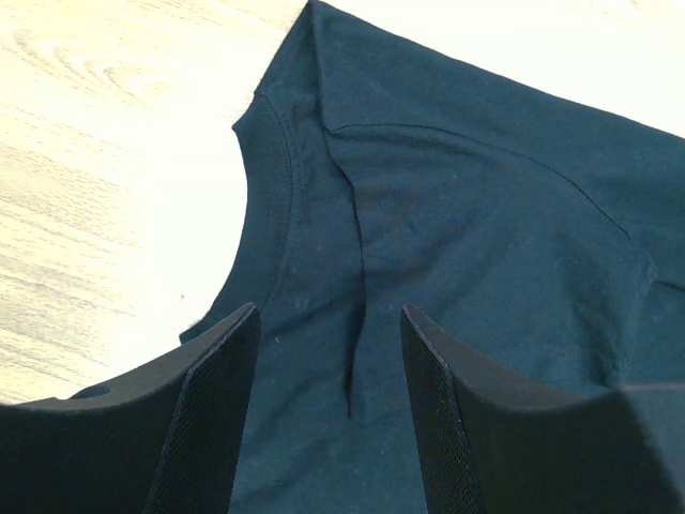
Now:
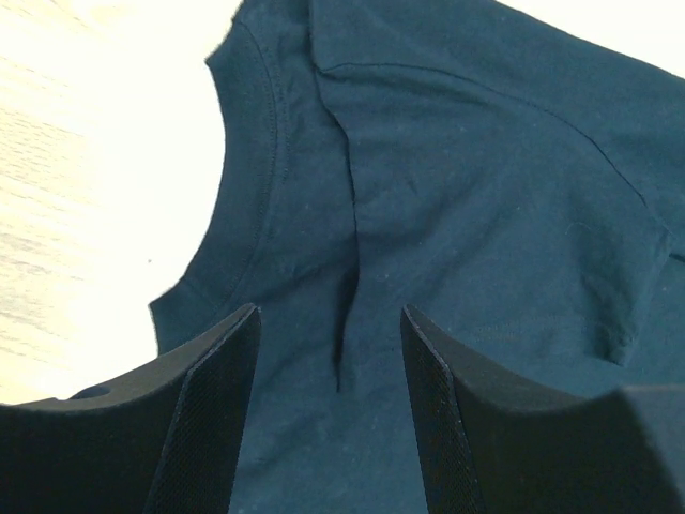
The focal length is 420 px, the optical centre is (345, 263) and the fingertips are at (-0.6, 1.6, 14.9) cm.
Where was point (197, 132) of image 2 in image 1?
[224, 185]
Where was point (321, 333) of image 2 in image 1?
[333, 362]
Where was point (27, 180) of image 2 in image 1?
[82, 227]
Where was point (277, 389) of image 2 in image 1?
[292, 414]
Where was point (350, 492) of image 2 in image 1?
out of view
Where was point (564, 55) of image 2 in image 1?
[542, 110]
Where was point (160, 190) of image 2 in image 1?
[191, 235]
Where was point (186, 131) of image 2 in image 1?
[215, 184]
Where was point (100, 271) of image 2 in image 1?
[138, 305]
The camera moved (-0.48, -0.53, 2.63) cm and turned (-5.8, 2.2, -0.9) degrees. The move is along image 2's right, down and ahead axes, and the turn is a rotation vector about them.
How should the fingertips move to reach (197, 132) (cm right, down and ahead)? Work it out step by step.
In image 1: (224, 185)
Lens distortion: small
Without the rotation = (224, 185) rotated by (5.8, -2.2, 0.9) degrees = (205, 137)
Shift in x = 205 - 197 = 8 px, too small to triangulate
Depth by eye ~ 20.5 cm
Right of the camera = (x - centre x) * depth / focal length = (197 - 345) * 20.5 / 420 = -7.2 cm
Down from the camera = (y - centre y) * depth / focal length = (132 - 263) * 20.5 / 420 = -6.4 cm
Offset = (right, down, depth) - fingertips = (-7.2, -6.4, 20.5) - (-0.6, 1.6, 14.9) = (-6.6, -8.0, 5.6) cm
Would closing now pinch that exact spot? no
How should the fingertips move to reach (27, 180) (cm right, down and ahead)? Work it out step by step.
In image 1: (82, 227)
Lens distortion: small
Without the rotation = (82, 227) rotated by (5.8, -2.2, 0.9) degrees = (56, 178)
Shift in x = 56 - 27 = 29 px
Pixels from centre = 56 - 345 = -289 px
Depth = (focal length * move right - pixels from centre * move ahead) / shift = (420 * (-0.48) - (-289) * 2.63) / 29 = (-201.6 - (-760.07)) / 29 = 558.47 / 29 = 19.3 cm
Right of the camera ~ -14.9 cm
Down from the camera ~ -3.8 cm
Offset = (right, down, depth) - fingertips = (-14.9, -3.8, 19.3) - (-0.6, 1.6, 14.9) = (-14.3, -5.4, 4.4) cm
Would closing now pinch that exact spot? no
